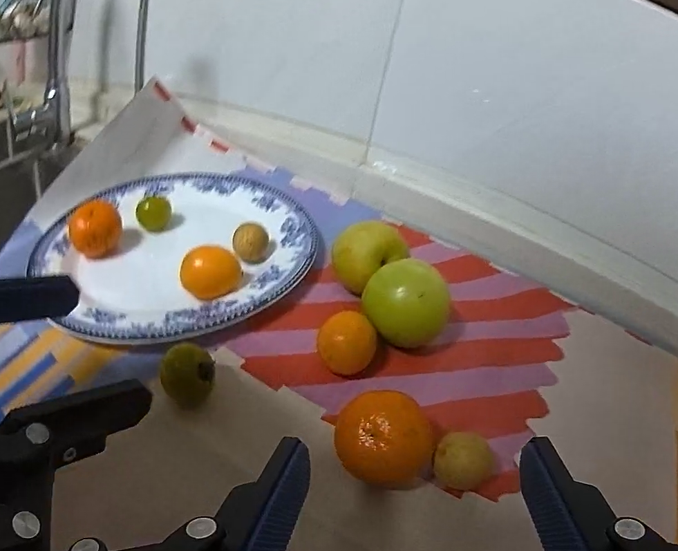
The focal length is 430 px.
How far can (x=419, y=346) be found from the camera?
23.0 centimetres

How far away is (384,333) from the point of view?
0.23 meters

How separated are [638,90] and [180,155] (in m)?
0.41

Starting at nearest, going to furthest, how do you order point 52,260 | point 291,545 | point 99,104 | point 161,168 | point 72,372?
1. point 291,545
2. point 72,372
3. point 52,260
4. point 161,168
5. point 99,104

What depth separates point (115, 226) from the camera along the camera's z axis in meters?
0.28

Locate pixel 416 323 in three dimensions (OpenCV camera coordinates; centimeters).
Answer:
(4.1, 2.5, 22.1)

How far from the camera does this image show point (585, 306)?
0.29 m

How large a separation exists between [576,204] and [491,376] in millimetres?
151

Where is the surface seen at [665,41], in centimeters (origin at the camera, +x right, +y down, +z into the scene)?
(20.2, -16.8, 18.9)

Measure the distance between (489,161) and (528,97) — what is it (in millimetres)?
60

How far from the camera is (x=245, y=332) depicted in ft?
0.79

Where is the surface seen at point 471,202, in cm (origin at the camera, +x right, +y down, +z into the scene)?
(10.4, -6.0, 32.7)

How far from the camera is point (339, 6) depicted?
1.045ft

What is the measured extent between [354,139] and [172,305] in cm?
21.7

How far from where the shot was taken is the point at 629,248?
264mm

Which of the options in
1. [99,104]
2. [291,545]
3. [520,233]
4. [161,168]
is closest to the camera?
[291,545]

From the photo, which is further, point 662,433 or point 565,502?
point 662,433

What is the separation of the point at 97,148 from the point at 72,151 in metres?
0.23

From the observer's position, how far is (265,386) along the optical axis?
209 mm

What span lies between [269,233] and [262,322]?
0.305 ft

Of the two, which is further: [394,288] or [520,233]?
[520,233]

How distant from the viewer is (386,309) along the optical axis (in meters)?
0.23

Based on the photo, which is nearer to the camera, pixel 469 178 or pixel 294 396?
pixel 294 396
